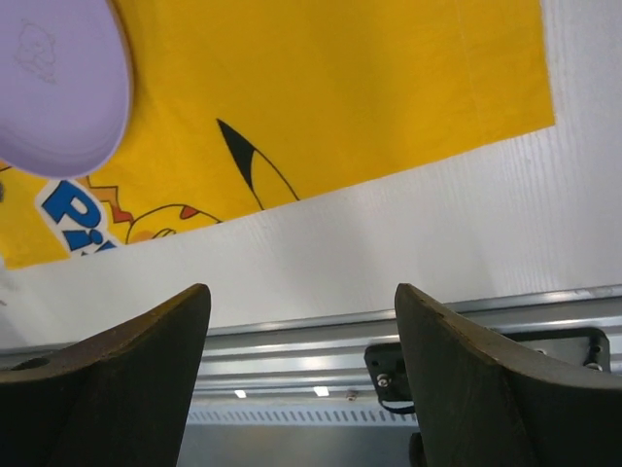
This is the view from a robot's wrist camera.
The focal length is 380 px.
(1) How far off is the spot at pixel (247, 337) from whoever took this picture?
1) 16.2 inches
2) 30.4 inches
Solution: 1
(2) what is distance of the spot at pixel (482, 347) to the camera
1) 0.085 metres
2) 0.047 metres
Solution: 1
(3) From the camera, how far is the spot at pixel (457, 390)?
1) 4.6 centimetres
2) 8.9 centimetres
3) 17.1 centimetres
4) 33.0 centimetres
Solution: 2
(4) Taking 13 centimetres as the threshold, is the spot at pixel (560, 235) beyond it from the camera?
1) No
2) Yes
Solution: 2
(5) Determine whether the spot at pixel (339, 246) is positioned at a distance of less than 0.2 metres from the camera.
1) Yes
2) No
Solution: 2
